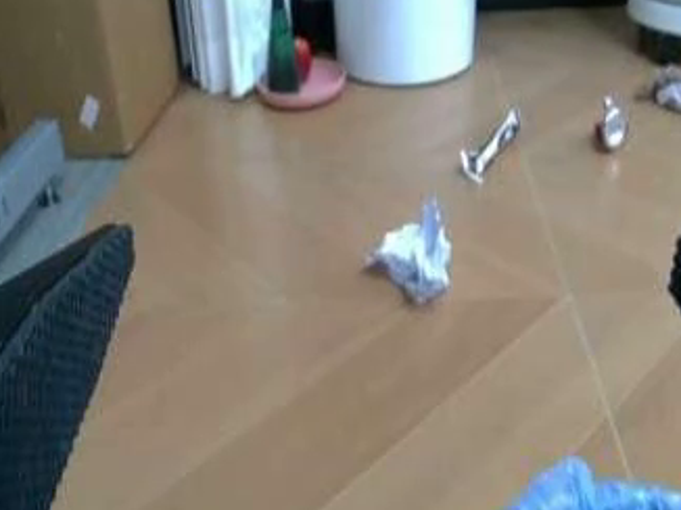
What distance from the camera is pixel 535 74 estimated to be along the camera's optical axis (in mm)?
1535

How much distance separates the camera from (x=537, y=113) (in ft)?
4.50

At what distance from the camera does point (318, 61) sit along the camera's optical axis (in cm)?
159.5

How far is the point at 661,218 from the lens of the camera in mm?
1032

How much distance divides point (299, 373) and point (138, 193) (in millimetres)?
535

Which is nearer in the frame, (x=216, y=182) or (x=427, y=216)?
(x=427, y=216)

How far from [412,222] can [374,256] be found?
5.51 inches

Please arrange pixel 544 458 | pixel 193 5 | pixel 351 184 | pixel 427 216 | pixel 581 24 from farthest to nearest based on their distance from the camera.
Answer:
1. pixel 581 24
2. pixel 193 5
3. pixel 351 184
4. pixel 427 216
5. pixel 544 458

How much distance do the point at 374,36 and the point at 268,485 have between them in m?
0.98

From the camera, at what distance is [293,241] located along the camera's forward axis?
105.7 centimetres

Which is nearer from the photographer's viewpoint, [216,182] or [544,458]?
[544,458]

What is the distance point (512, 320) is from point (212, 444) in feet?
1.31

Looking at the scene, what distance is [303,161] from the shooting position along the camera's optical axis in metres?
1.27

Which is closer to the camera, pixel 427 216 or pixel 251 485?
pixel 251 485

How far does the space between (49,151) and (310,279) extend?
1.777 ft

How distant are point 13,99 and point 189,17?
402 mm

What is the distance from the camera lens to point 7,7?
1.23 metres

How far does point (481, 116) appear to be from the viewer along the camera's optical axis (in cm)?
137.6

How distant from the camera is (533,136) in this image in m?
1.29

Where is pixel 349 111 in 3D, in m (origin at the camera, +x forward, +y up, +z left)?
(1.431, 0.230, -0.022)

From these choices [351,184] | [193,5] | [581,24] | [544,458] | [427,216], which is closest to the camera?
[544,458]

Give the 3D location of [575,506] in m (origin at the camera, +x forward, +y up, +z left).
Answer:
(0.329, -0.093, -0.116)

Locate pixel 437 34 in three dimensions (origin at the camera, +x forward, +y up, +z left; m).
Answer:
(1.495, 0.371, -0.220)
